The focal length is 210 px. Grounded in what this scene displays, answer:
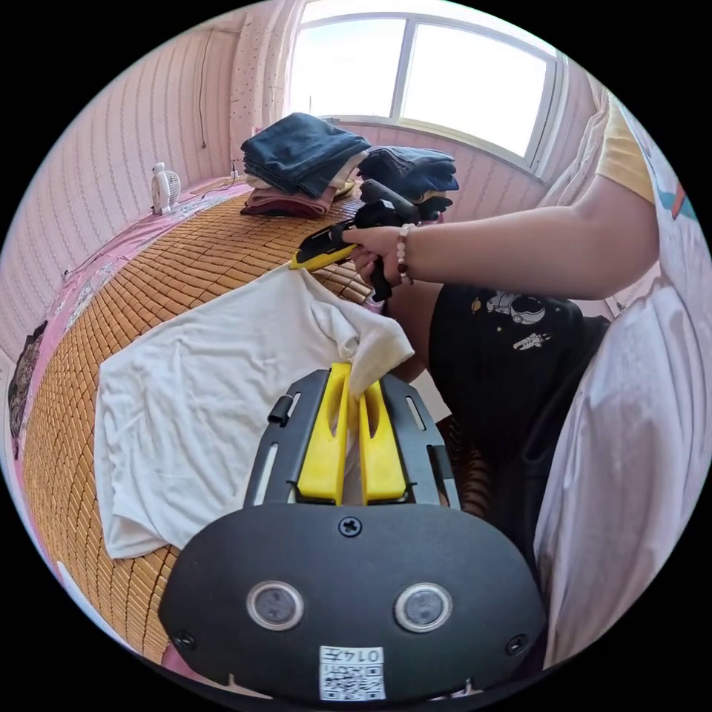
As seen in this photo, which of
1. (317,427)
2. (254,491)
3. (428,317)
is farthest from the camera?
(428,317)

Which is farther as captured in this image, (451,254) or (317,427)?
(451,254)

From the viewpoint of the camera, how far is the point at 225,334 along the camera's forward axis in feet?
0.816

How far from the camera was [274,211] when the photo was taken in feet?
1.557

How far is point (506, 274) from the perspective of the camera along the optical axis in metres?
0.163

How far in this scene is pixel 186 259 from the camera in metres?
0.372

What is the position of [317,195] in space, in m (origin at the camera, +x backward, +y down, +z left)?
(-0.422, -0.427, 0.109)

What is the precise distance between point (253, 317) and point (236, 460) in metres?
0.188

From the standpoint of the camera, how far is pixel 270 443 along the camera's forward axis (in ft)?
0.234

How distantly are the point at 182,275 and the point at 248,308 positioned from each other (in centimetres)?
26.8

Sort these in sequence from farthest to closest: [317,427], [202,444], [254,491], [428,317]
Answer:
[428,317] → [202,444] → [317,427] → [254,491]

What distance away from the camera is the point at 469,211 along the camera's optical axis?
1002mm

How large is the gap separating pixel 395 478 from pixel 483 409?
0.621 ft

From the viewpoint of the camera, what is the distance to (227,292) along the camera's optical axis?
0.914ft

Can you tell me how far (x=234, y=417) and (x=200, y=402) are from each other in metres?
0.051

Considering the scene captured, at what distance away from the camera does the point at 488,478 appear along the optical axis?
20.2cm

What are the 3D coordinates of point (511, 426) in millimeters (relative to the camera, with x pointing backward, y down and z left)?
(-174, 64, -155)

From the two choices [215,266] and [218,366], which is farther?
[215,266]

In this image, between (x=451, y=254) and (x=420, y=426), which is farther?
(x=451, y=254)

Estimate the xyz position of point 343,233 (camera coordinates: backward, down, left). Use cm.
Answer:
(-25.5, -17.9, 2.2)

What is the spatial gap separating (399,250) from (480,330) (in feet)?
0.434

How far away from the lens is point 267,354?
241mm

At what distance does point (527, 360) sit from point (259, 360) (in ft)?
0.966
